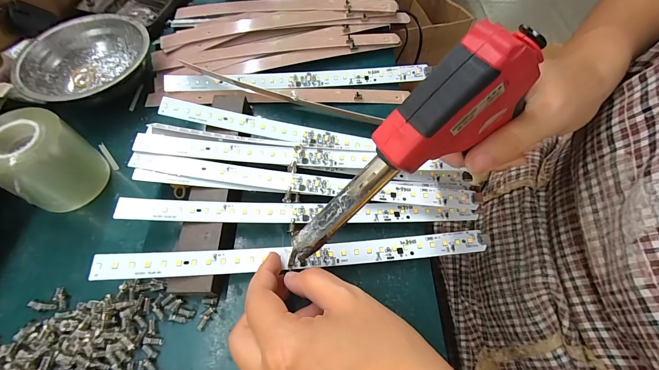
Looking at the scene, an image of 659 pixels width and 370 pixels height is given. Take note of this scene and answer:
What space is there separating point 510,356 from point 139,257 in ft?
1.043

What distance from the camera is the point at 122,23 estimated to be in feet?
1.118

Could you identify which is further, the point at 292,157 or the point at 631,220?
the point at 292,157

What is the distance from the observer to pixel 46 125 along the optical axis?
0.767ft

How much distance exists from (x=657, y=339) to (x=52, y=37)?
1.833ft

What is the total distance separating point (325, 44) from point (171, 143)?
0.667 feet

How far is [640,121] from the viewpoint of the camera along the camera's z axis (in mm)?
190

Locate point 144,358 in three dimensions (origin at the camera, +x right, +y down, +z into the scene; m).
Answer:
(-0.125, 0.118, 0.206)

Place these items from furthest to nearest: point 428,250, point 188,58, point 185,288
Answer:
point 188,58
point 428,250
point 185,288

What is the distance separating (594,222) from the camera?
210mm

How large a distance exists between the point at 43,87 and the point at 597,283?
1.689ft

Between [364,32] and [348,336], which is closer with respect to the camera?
[348,336]

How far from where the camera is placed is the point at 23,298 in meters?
0.227

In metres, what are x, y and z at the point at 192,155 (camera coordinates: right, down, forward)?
(-0.117, -0.025, 0.259)

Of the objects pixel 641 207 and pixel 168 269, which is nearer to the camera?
pixel 641 207

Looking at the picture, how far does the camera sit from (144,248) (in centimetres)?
24.9

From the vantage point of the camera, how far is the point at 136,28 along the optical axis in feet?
1.098

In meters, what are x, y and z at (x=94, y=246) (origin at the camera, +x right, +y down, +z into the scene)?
(-0.192, 0.050, 0.249)

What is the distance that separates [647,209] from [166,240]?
1.066 feet

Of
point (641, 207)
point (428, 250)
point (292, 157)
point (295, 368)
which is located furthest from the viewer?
point (292, 157)

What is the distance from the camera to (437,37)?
2.680 feet

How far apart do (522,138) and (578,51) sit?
0.102 m

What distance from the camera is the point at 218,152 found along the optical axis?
10.29 inches
